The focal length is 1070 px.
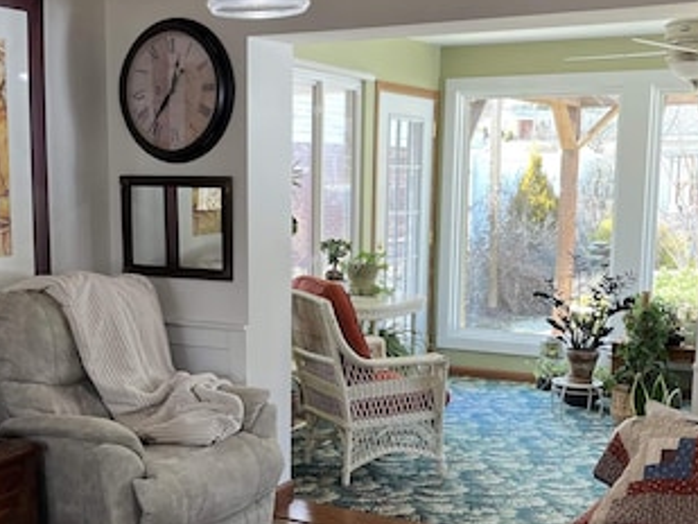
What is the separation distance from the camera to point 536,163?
7.78 metres

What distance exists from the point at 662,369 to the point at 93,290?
3.56 metres

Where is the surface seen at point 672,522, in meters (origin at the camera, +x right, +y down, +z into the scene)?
(0.82, 0.67, 2.76)

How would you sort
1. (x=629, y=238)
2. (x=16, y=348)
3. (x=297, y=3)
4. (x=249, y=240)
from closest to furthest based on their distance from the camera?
(x=297, y=3) → (x=16, y=348) → (x=249, y=240) → (x=629, y=238)

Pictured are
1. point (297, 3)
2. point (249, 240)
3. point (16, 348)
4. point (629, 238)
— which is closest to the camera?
point (297, 3)

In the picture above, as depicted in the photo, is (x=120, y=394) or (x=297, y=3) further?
(x=120, y=394)

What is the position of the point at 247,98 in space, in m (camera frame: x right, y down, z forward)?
(-0.42, -0.67, 4.40)

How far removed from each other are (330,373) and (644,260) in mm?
3095

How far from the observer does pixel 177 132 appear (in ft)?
14.8

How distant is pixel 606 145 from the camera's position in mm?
7522

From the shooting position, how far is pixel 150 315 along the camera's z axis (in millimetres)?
4322

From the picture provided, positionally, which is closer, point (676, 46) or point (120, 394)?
point (120, 394)

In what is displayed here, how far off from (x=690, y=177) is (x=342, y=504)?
380 cm

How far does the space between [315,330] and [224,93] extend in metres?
1.29

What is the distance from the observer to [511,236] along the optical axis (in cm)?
786

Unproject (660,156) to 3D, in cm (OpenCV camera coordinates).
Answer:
(206, -69, 733)

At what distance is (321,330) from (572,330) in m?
2.57

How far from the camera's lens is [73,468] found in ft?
11.7

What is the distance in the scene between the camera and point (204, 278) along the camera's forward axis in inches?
177

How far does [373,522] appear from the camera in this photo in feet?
14.5

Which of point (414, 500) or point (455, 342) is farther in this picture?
point (455, 342)

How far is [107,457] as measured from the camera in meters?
3.49

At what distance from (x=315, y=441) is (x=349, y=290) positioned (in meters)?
1.07
